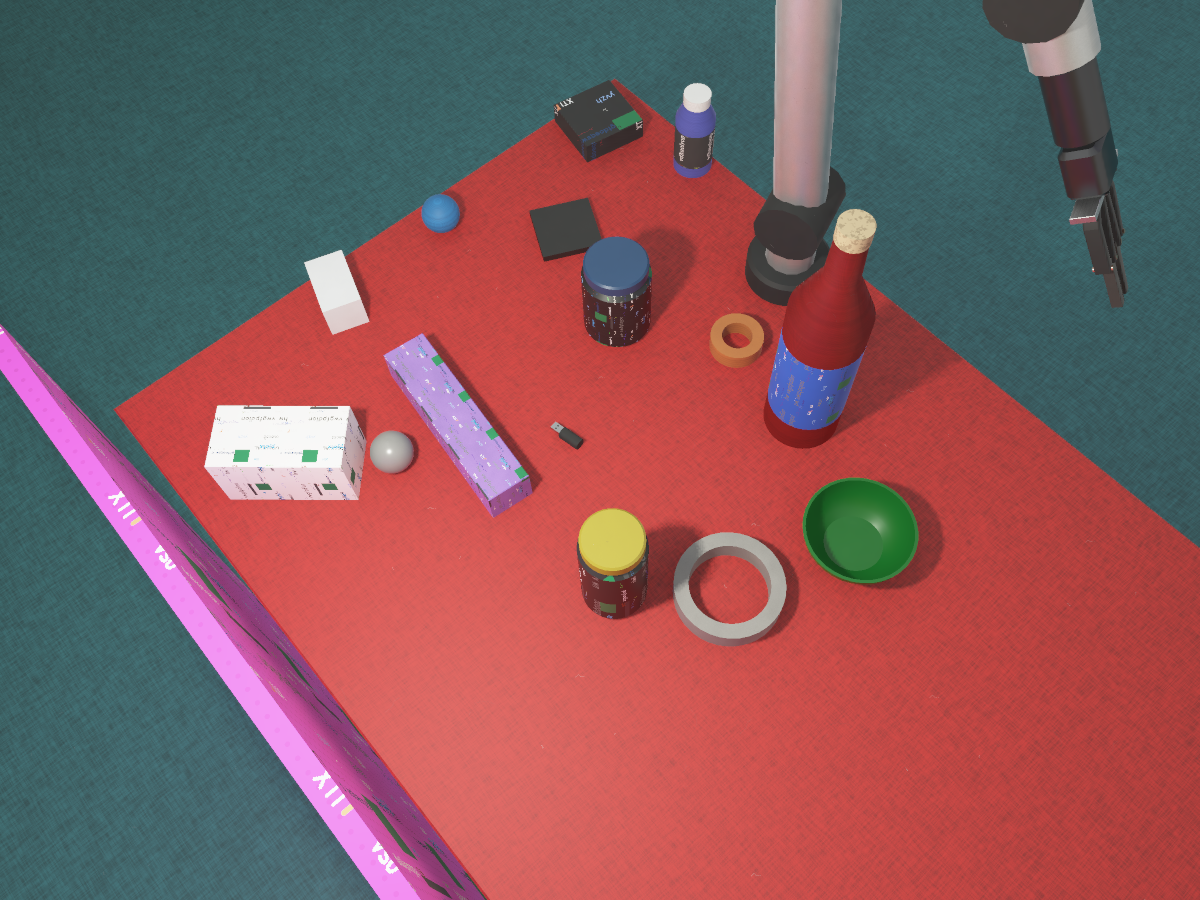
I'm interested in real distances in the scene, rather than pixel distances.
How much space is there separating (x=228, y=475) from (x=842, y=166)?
1.422 meters

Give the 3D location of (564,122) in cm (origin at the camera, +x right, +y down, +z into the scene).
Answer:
(-4.2, -38.6, 124.4)

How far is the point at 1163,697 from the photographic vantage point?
93.7 cm

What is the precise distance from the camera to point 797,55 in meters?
0.874

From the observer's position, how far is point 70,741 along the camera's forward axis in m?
1.551

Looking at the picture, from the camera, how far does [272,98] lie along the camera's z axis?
2.139 m

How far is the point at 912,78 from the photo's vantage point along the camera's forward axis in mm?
2119

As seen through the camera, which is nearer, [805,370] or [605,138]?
[805,370]

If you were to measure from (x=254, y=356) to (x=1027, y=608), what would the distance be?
819 mm

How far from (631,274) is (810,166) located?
0.643ft

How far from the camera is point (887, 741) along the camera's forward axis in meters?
0.926

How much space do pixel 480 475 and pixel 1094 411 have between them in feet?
3.955

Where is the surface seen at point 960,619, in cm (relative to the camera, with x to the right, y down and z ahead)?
(33.3, 15.7, 97.5)

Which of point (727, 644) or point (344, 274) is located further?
point (344, 274)

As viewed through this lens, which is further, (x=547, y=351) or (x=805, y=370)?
(x=547, y=351)

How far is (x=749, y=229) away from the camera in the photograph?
1190mm

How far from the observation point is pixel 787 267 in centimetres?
110.7
